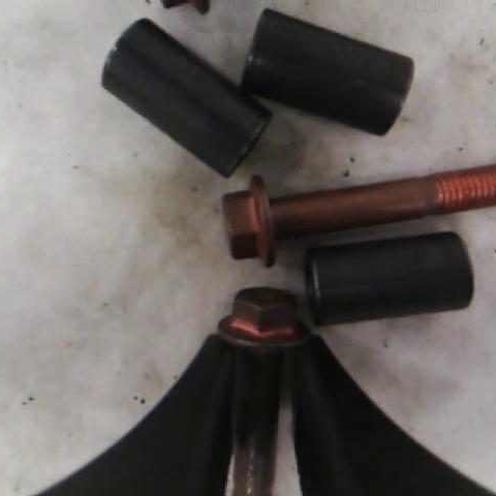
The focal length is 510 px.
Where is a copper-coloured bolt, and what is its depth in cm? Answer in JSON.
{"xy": [262, 315], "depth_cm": 10.7}
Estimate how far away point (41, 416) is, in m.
0.122
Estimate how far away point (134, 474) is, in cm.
6.3
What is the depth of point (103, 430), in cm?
12.3
